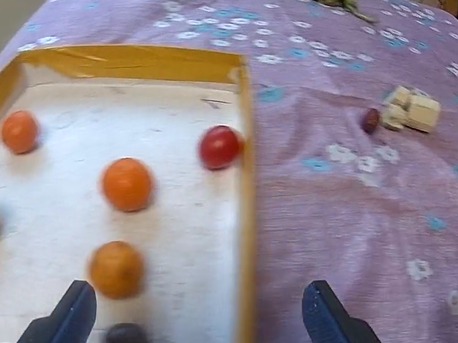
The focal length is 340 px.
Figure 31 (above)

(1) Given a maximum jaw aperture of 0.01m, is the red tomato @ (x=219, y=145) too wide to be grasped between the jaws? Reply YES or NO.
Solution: YES
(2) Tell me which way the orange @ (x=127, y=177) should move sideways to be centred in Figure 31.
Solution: right
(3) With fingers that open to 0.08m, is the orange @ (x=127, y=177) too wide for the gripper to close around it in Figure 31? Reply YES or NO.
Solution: NO
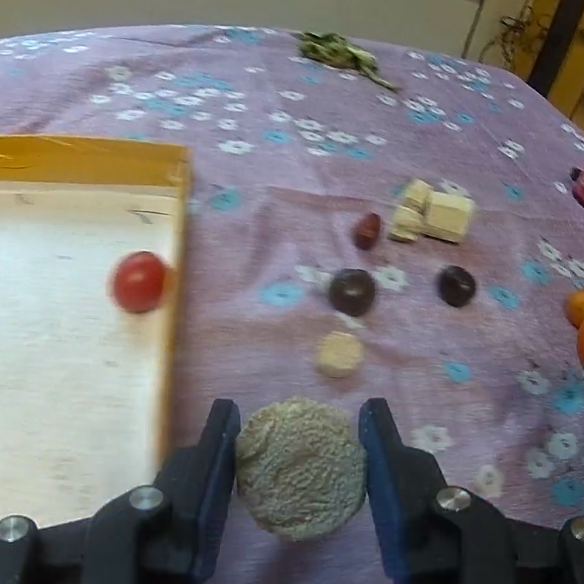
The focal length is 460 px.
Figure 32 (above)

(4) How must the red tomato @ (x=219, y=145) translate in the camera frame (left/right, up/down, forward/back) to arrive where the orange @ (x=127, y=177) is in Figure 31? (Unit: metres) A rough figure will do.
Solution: 0.06m left, 0.02m down, 0.03m back
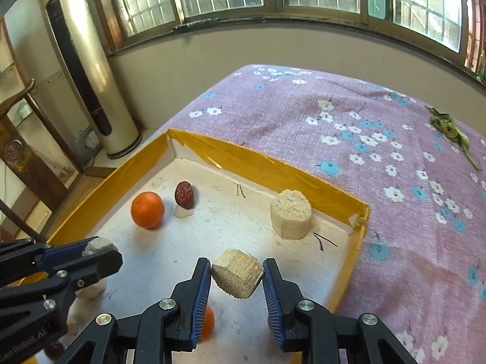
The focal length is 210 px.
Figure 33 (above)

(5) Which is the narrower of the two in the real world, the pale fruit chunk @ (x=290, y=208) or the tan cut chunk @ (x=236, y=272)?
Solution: the tan cut chunk
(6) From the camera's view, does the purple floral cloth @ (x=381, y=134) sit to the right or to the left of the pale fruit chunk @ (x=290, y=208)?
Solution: right
